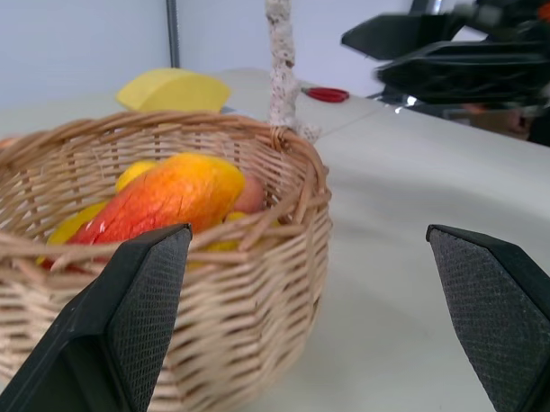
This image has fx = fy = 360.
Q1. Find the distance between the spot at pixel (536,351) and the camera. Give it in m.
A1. Roughly 0.06m.

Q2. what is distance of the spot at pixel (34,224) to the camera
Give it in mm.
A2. Around 226mm.

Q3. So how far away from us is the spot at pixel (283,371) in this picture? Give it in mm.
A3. Maybe 193mm.

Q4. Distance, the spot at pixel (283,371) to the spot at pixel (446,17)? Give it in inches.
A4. That's roughly 9in.

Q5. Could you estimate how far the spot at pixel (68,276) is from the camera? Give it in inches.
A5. I'd say 5in.

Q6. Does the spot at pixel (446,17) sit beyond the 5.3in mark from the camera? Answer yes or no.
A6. Yes.

